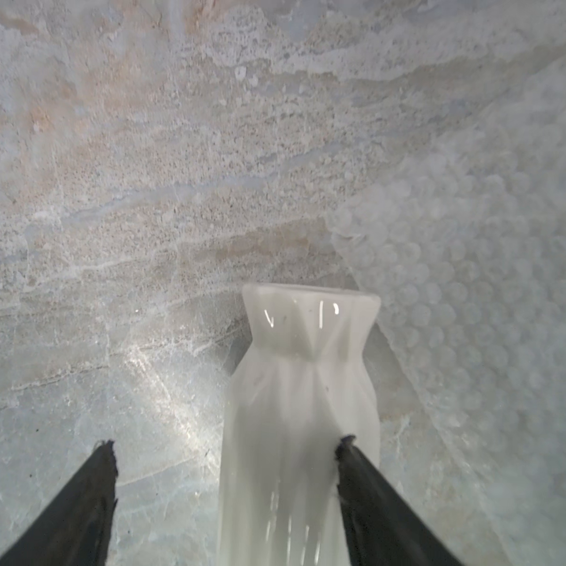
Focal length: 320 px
The sideways correction needed to align the end effector with the bubble wrap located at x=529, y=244 is 13.3cm right.
The gripper's vertical error to the bubble wrap, expressed in its own frame, is 3.7cm up.
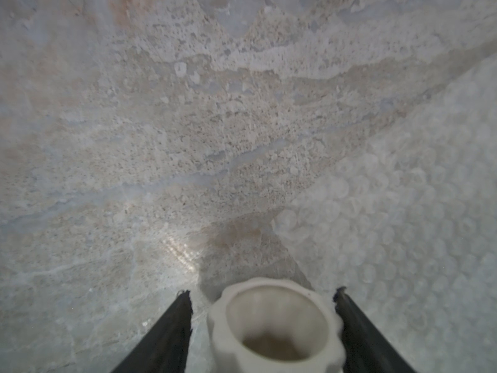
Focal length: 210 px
The sideways correction needed to align the end effector with the bubble wrap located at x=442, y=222 is 9.3cm right.
The gripper's vertical error to the bubble wrap, expressed in its own frame, is 2.0cm up.
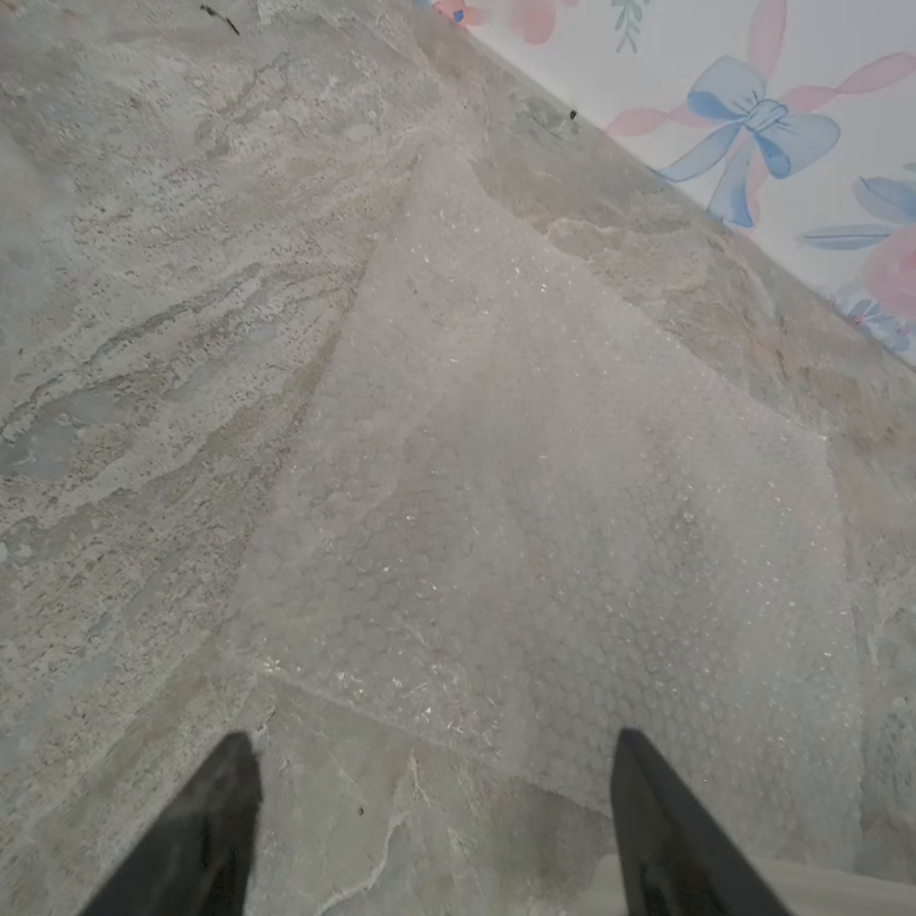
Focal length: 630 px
The sideways correction needed to align the end effector with the bubble wrap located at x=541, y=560 is 5.6cm right.
